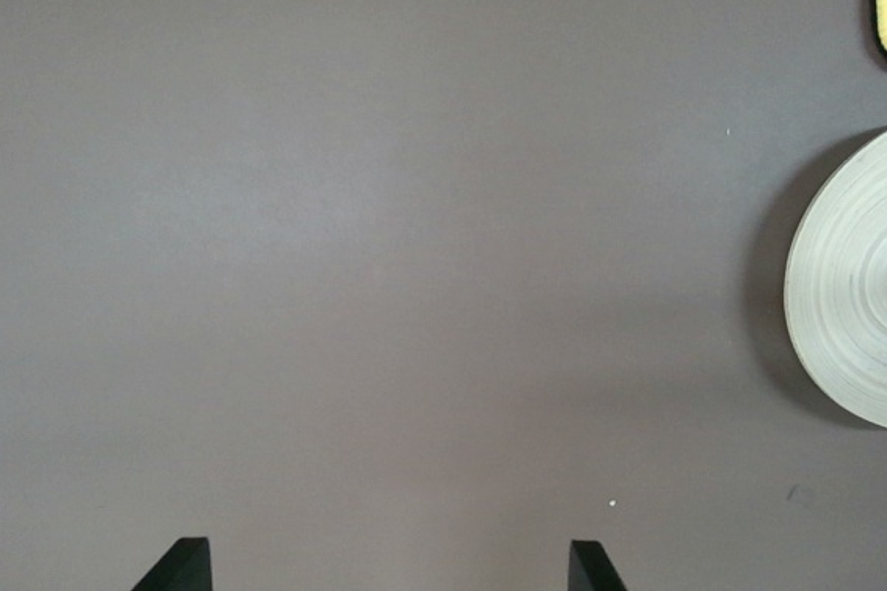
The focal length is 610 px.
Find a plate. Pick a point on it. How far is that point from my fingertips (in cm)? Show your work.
Where the fingertips would meet: at (390, 576), depth ≈ 16.4 cm
Plate: at (856, 257), depth ≈ 57.3 cm
Ahead = object depth − fingertip depth = 57.3 − 16.4 = 40.9 cm
Right of the fingertips ≈ 41.8 cm
Down from the fingertips ≈ -14.7 cm
Straight-line distance = √(ahead² + right² + down²) = √(40.9² + 41.8² + (-14.7)²) = 60.3 cm
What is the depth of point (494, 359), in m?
0.63
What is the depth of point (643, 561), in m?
0.66
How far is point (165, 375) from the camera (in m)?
0.66
